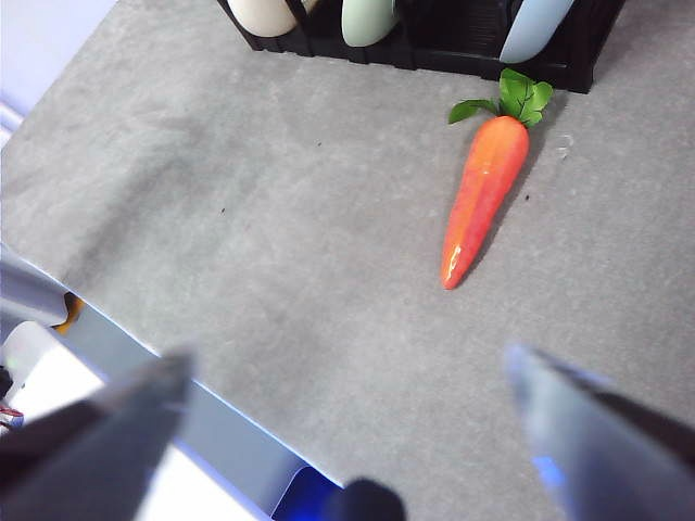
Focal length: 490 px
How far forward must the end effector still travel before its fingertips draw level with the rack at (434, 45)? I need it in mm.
Approx. 398 mm.
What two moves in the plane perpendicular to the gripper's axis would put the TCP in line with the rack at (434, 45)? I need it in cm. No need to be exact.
8 cm to the right; 9 cm up.
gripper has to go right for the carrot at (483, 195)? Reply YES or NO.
YES.
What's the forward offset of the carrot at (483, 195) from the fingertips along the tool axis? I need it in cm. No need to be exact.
Approx. 25 cm.
